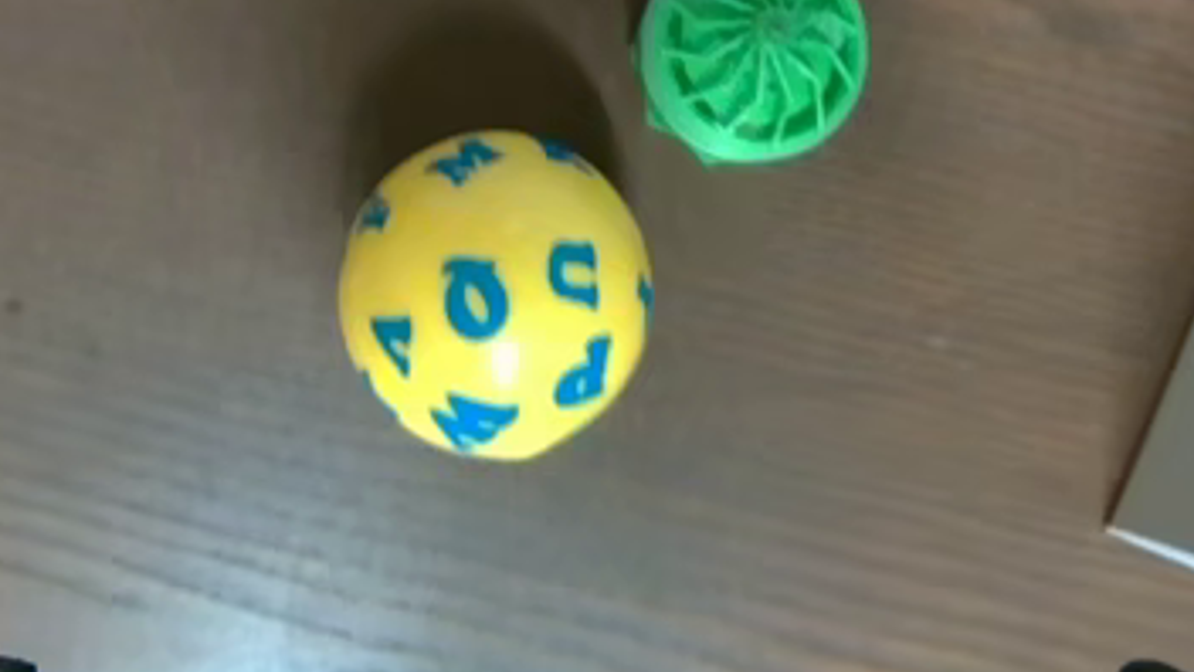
Input: Would a gripper moving from the yellow ball at (496, 266) to the round green ribbed toy at (754, 35) need to go rightward in the frame?
Output: Yes.
Input: To avoid crossing, the arm entering from the image's left edge should take which object, the yellow ball at (496, 266) or the round green ribbed toy at (754, 35)?
Output: The yellow ball.
Input: If you pan a magnifier downward starting at the photo's top edge, which of the yellow ball at (496, 266) or the round green ribbed toy at (754, 35) does it pass over first?
Output: The round green ribbed toy.
